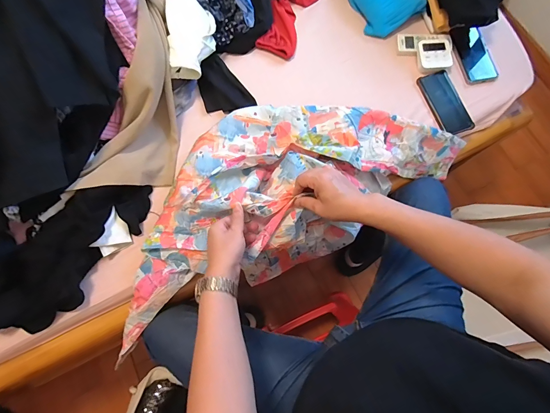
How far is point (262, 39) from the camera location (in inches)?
30.29

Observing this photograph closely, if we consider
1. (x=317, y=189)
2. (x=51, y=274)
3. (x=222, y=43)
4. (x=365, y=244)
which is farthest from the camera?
(x=365, y=244)

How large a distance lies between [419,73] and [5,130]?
2.773 feet

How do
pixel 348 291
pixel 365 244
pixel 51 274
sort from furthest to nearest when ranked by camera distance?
1. pixel 348 291
2. pixel 365 244
3. pixel 51 274

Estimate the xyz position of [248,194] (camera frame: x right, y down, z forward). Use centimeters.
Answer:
(-5.1, -2.3, 57.5)

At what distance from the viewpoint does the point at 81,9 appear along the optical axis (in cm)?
50.2

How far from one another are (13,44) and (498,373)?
0.730m

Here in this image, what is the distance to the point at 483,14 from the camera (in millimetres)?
689

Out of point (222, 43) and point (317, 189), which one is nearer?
point (317, 189)

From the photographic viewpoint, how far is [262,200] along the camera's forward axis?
1.881ft

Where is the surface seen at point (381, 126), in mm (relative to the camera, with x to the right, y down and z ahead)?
(231, -173, 655)

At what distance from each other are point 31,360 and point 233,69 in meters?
0.776

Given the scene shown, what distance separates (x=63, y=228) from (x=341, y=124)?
0.588m

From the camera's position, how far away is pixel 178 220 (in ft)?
1.996

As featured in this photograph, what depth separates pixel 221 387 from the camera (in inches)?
14.76

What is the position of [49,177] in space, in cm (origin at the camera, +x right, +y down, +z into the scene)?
(-40.2, -5.2, 53.7)

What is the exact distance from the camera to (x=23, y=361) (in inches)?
23.25

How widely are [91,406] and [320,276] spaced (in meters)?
0.892

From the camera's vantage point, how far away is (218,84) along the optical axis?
725mm

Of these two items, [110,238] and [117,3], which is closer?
[117,3]

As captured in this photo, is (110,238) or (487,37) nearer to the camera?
(110,238)

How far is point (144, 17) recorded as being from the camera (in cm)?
60.3

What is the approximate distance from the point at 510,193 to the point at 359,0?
0.950 m
